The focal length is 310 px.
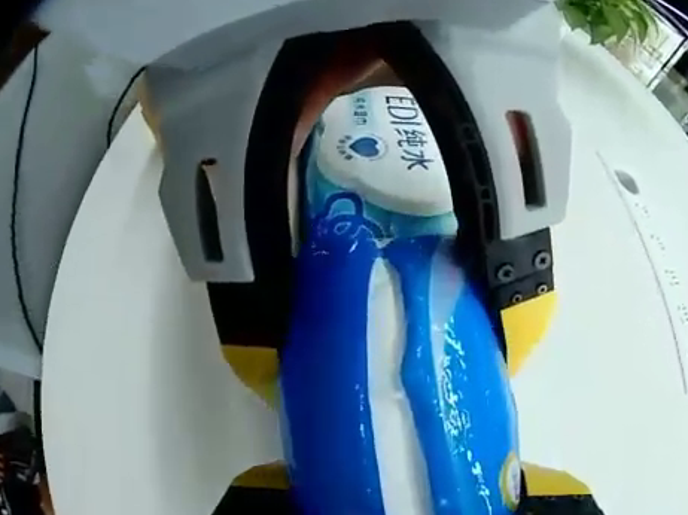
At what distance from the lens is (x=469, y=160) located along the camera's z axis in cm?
6.8

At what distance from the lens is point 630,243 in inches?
8.16

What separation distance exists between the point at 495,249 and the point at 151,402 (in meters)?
0.196

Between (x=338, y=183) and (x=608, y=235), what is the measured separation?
24.5 centimetres

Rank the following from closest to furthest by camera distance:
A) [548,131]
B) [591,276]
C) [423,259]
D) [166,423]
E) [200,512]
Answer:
[548,131]
[423,259]
[200,512]
[166,423]
[591,276]

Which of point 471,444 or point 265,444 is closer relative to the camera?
point 471,444

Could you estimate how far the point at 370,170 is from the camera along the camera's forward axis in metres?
0.138

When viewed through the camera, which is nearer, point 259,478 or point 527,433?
point 259,478

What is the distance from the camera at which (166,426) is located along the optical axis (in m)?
0.144

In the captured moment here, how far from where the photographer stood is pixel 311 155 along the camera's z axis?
15.3cm

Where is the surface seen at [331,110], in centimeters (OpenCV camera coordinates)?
(-1.1, -8.3, 16.5)

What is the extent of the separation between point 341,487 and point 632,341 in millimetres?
245

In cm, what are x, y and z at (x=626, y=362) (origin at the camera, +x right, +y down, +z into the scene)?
(20.7, 6.9, 15.3)

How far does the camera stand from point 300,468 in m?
0.068

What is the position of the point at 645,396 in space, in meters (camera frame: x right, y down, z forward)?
(0.226, 0.096, 0.137)

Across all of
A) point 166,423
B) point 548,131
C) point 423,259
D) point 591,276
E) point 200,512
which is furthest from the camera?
point 591,276

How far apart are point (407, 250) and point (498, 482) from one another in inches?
2.86

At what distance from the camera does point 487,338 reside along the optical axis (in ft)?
0.265

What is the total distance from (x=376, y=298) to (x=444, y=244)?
29 mm

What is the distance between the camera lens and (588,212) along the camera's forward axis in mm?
221

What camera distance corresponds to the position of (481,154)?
0.067 m

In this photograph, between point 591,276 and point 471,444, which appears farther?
point 591,276

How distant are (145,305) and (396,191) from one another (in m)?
0.174
